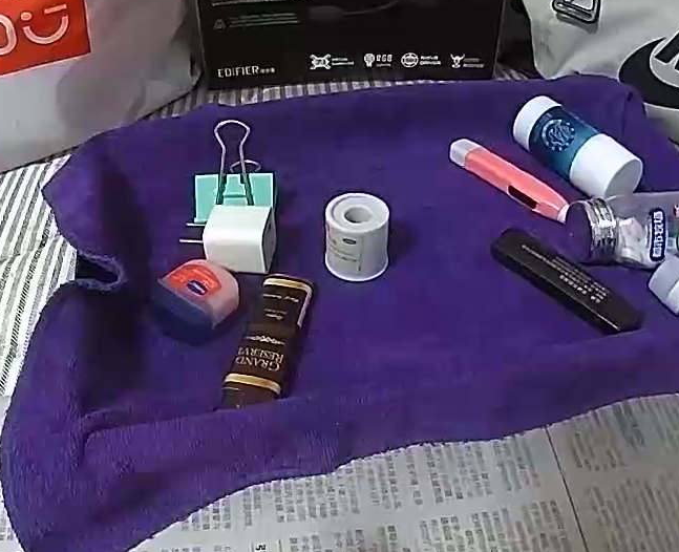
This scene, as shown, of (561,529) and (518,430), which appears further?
(518,430)

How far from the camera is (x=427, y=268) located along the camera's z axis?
307mm

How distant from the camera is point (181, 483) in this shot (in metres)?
0.217

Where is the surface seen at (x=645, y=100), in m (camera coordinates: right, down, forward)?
(0.204, -0.125, 0.391)

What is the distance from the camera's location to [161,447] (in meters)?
0.205

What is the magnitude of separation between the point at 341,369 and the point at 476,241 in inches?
4.14

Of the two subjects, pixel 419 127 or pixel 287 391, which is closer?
pixel 287 391

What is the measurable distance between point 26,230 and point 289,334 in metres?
0.186

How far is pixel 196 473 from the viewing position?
21.7 centimetres

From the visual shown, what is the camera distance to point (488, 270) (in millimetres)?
307

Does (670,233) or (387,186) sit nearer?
(670,233)

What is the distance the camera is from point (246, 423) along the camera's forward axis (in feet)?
0.693

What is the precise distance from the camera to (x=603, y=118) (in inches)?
15.00

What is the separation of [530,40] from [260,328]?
0.356 meters

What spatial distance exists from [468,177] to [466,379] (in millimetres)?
167

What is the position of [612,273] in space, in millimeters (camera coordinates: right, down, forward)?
(138, -5, 307)

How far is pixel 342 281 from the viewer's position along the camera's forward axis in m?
0.301

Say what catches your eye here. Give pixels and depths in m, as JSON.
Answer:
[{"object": "tape roll", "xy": [356, 235], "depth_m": 0.284}, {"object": "pink marker", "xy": [503, 172], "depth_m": 0.347}, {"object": "white charger", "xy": [238, 238], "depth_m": 0.289}, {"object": "black stick", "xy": [566, 280], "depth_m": 0.287}, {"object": "green binder clip", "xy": [233, 181], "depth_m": 0.326}, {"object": "white bottle", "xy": [576, 144], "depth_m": 0.338}]
